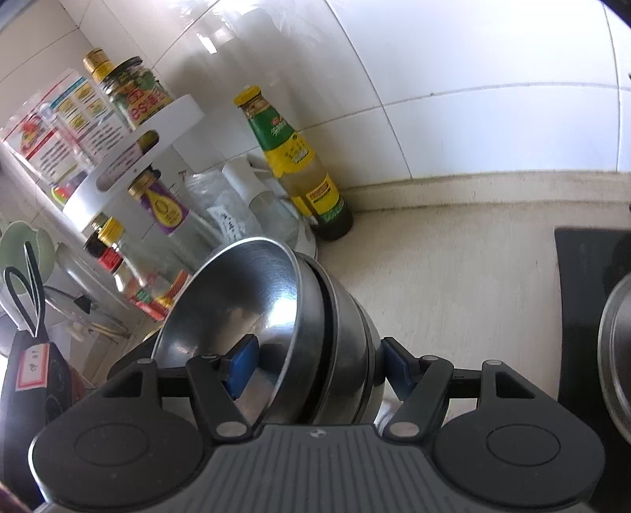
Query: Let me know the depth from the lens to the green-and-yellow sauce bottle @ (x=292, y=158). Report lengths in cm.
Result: ~37.0 centimeters
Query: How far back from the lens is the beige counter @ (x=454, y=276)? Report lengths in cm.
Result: ~32.6 centimeters
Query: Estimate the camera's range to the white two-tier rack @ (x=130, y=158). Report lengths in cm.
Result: ~24.7 centimeters
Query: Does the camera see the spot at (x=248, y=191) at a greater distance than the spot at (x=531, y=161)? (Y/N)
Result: Y
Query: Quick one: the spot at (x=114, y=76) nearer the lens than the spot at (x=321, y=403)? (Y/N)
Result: N
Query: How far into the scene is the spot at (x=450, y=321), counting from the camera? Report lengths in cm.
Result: ~29.4 centimeters
